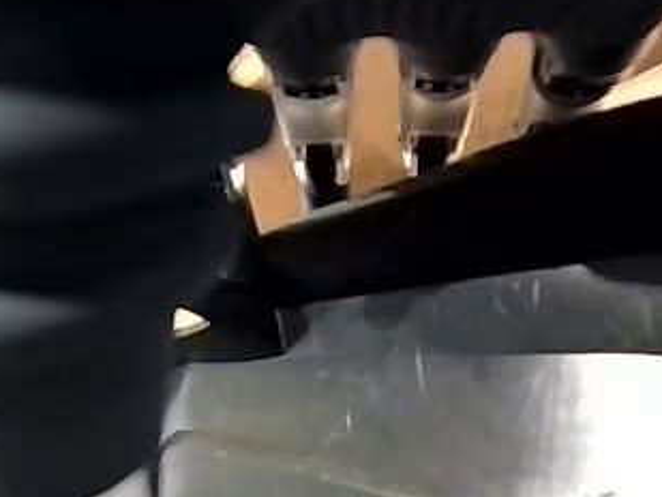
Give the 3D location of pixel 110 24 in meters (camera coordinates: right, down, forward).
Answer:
(-0.015, -0.015, 0.050)

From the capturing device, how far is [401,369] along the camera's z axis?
6.14 inches

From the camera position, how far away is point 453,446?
0.449 feet

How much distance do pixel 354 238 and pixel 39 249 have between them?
0.353 ft

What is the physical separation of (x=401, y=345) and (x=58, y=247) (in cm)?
11.5

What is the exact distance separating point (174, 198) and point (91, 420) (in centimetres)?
2.0

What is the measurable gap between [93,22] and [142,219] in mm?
15

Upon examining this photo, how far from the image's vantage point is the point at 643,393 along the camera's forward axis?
11.7 cm

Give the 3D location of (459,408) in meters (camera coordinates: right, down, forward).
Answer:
(0.028, 0.034, 0.140)

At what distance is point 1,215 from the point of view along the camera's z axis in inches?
1.95

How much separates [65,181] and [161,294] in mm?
13

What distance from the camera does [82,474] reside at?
0.195ft

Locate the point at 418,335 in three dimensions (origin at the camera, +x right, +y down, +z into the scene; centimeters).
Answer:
(2.1, 2.0, 15.7)

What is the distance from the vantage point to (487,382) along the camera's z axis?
0.139m

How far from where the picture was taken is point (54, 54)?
0.048 metres

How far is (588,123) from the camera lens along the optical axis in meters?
0.109

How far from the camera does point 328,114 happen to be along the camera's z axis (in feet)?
0.416

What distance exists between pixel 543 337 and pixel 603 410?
2.0cm
